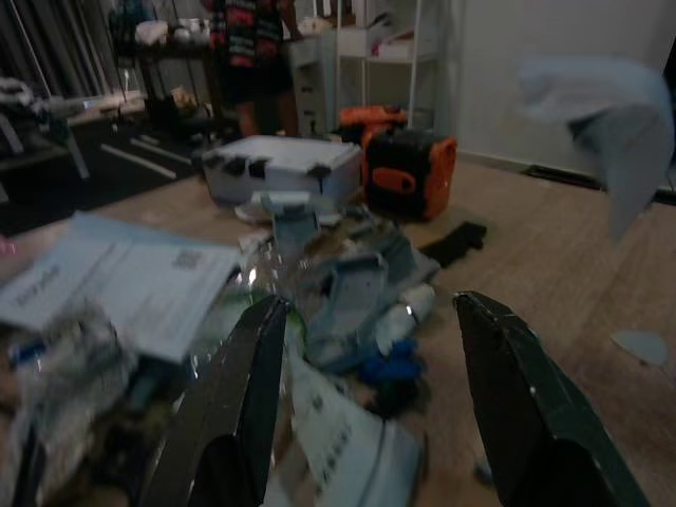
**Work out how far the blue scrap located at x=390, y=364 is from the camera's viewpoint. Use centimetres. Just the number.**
27.5

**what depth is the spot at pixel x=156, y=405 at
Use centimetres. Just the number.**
24.3

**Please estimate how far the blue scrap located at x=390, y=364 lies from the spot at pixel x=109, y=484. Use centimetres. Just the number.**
16.6

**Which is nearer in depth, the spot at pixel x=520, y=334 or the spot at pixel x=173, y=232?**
spot at pixel x=520, y=334

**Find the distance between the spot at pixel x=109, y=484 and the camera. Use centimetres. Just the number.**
21.7

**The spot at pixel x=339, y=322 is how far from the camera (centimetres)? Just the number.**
30.0

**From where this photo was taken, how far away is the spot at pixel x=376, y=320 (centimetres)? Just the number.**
30.2

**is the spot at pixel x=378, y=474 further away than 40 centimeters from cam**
no

